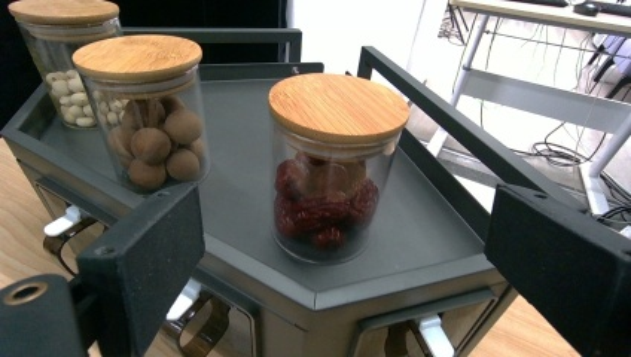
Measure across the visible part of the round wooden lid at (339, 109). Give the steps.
Physical size ~ 5.7 cm
Edges: (270, 103), (408, 115)
Size in pixels = sqrt((408 - 270)**2 + (115 - 103)**2) = 139 px
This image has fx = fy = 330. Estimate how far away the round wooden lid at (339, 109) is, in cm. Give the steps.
Depth = focal length * physical size / size in pixels = 330 * 5.7 / 139 = 13.5 cm
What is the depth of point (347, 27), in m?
1.834
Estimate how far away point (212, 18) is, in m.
1.455
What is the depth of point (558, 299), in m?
0.072
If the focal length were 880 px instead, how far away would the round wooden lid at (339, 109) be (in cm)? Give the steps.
Depth = focal length * physical size / size in pixels = 880 * 5.7 / 139 = 36.1 cm
